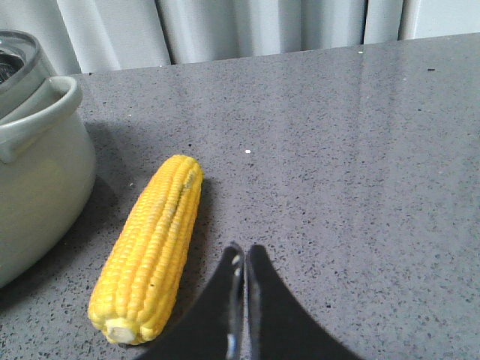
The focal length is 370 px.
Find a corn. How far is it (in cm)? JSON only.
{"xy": [133, 295], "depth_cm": 20.5}
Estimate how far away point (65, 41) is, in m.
0.571
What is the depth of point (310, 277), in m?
0.252
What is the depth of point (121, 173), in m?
0.372
